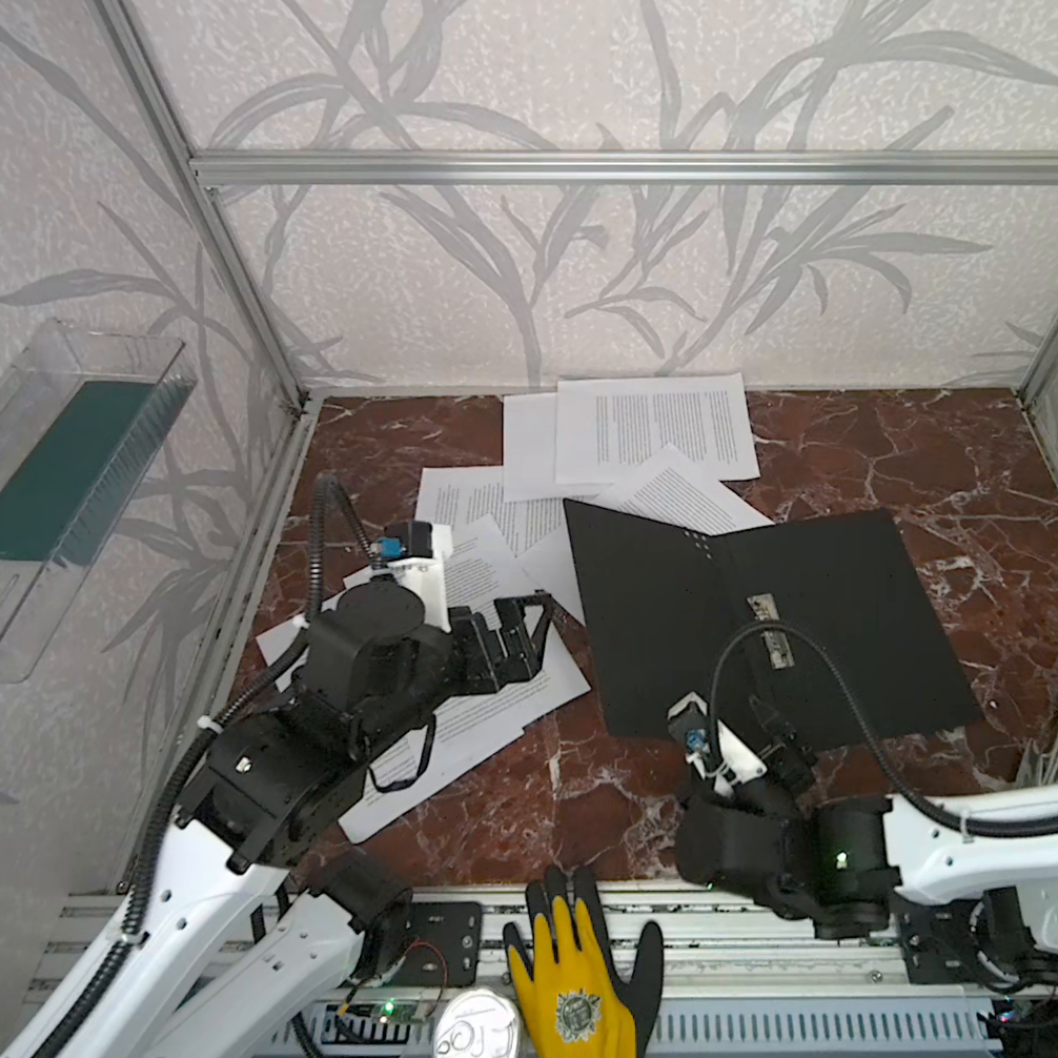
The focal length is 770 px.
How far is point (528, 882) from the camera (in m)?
0.786
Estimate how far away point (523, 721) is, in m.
0.904
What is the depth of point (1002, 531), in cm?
107.8
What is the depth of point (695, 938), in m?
0.771
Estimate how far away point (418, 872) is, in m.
0.805
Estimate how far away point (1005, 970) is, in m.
0.725
